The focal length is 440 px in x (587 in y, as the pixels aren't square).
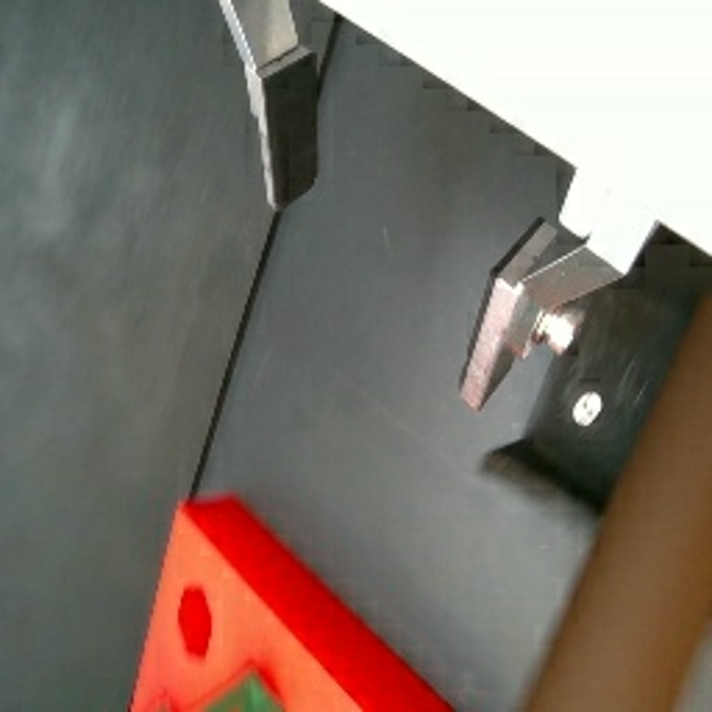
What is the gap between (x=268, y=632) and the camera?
0.254m

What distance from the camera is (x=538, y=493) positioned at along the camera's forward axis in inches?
6.62

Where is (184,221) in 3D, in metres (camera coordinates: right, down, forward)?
(-0.118, -0.075, 0.314)

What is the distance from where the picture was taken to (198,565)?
28.9 centimetres

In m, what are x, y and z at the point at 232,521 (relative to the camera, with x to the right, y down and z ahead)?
(-0.083, 0.088, 0.313)

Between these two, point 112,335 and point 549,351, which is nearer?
point 549,351

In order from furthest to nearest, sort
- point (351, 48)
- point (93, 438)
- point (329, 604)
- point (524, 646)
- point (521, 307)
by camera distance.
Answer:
point (93, 438)
point (351, 48)
point (329, 604)
point (524, 646)
point (521, 307)

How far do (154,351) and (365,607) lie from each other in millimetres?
208

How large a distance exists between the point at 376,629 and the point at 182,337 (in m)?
0.210

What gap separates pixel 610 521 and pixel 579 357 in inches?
3.26

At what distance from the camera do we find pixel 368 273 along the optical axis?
0.944 feet

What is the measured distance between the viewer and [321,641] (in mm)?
249

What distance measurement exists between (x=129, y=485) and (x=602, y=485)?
0.332m

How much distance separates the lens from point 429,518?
25.7 cm

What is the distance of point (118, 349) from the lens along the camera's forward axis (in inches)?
12.75

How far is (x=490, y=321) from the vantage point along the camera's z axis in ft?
0.374

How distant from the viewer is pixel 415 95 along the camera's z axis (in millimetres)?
275

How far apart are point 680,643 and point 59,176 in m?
0.367

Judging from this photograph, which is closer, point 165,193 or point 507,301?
point 507,301

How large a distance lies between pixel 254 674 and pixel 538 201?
0.258 metres

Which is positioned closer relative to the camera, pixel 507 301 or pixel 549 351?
pixel 507 301

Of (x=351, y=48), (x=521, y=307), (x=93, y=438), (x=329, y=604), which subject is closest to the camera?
(x=521, y=307)

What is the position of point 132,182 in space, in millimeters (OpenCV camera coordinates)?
(-150, -92, 300)
